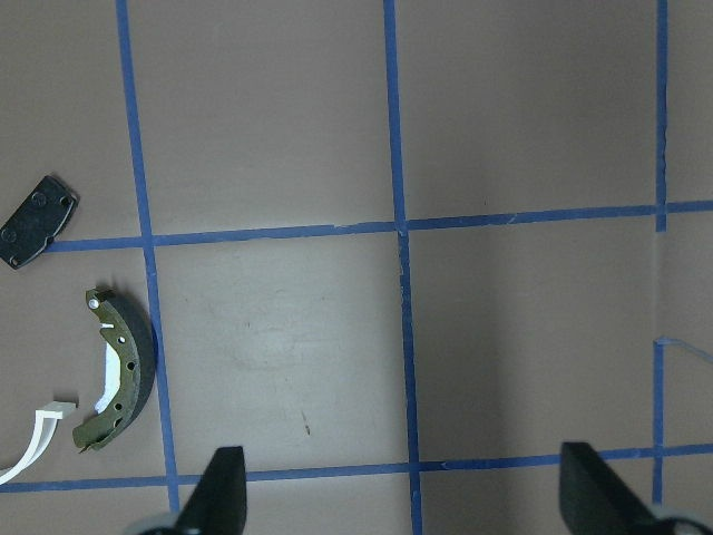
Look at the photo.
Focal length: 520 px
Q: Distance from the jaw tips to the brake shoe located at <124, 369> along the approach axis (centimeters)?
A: The brake shoe located at <124, 369> is 30.9 cm ahead.
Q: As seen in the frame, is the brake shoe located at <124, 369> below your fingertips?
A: No.
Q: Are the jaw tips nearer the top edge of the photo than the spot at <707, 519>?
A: Yes.
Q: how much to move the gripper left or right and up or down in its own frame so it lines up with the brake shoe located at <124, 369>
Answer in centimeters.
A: In gripper coordinates, pointing the fingers straight at the brake shoe located at <124, 369> calls for a shift of 23.2 cm to the left and 7.0 cm down.
